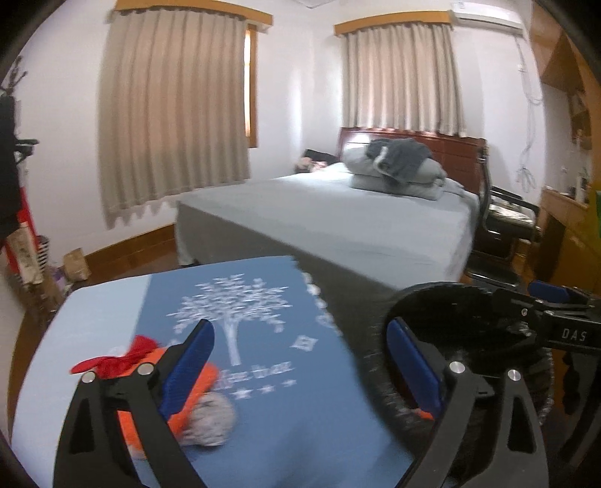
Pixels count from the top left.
Work out how far the point at (279, 355) is from the camera's viewpoint.
1: 28 centimetres
2: 101 centimetres
3: 192 centimetres
4: 53 centimetres

1: 28 centimetres

When you look at this photo, can you tell me which of the two, the point at (432, 113) or the point at (248, 389), is positioned farther away from the camera that took it?
1: the point at (432, 113)
2: the point at (248, 389)

1: the point at (432, 113)

distance camera the point at (421, 183)
1: 287 centimetres
2: 1321 centimetres
3: 615 centimetres
4: 134 centimetres

4: 134 centimetres

Quick check: how far is the point at (320, 109) from the point at (248, 389)?
1: 814 centimetres
2: 210 centimetres
3: 519 centimetres
4: 330 centimetres

4: 330 centimetres

Guess how far the point at (320, 109) is from the lens.
1: 138 centimetres
2: 70 centimetres
3: 270 centimetres

3: 270 centimetres

The point at (291, 250) — depth?
1: 77 centimetres
2: 24 centimetres
3: 43 centimetres
4: 138 centimetres

1: 77 centimetres

Range to the point at (139, 162)?
1: 148 centimetres
2: 95 centimetres

1: 148 centimetres

